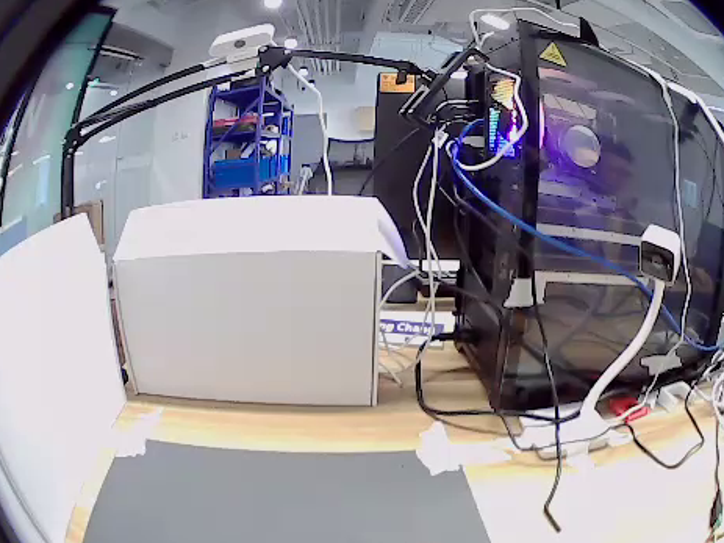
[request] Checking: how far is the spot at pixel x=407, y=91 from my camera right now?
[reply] about 667 mm
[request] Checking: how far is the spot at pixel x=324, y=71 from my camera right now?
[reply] about 5276 mm
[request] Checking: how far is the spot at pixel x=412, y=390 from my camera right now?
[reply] about 560 mm
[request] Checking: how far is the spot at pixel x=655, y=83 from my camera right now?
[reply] about 373 mm
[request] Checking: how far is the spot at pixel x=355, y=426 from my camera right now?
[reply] about 480 mm
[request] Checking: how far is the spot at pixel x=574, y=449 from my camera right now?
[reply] about 399 mm
